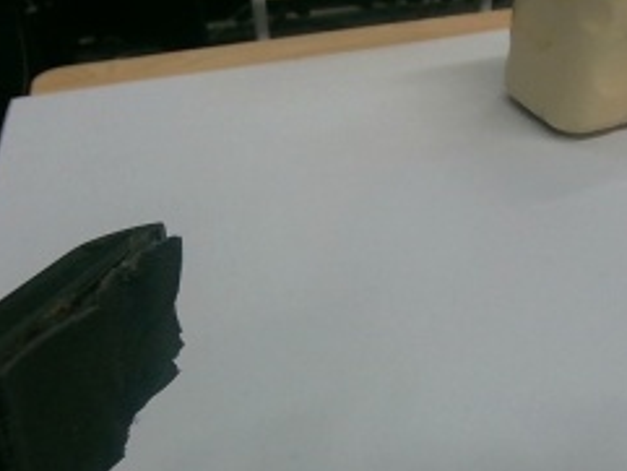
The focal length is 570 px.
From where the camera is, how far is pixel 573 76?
0.309 m

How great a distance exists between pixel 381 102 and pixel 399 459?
25.7 cm

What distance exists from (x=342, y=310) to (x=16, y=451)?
18.7 centimetres

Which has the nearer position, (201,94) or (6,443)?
(6,443)

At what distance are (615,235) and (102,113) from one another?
1.066 ft

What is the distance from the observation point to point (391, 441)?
19.6cm

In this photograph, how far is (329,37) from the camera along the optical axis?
1.746 ft

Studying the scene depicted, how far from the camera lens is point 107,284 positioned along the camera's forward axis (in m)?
0.075

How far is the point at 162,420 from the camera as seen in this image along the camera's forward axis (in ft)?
0.697

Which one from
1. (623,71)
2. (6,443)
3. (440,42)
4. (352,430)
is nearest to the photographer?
(6,443)

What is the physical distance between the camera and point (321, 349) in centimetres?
22.9

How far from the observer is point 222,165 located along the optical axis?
1.107 feet

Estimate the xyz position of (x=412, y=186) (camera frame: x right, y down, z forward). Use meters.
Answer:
(0.055, -0.027, 0.308)

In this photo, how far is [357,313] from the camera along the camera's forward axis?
0.242 meters

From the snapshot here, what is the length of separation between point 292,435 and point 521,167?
203mm

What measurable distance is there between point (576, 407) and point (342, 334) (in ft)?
0.312

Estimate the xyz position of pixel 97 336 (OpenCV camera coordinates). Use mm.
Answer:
(-25, 12, 73)

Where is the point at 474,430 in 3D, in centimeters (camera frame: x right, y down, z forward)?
(5.7, 6.9, 19.5)

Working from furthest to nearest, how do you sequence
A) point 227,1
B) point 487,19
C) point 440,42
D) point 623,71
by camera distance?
point 227,1 > point 487,19 > point 440,42 > point 623,71

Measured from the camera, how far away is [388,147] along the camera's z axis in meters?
0.341

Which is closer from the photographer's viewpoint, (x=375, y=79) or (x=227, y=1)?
(x=375, y=79)

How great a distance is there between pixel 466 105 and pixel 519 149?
62 mm

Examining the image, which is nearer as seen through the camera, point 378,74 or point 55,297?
point 55,297
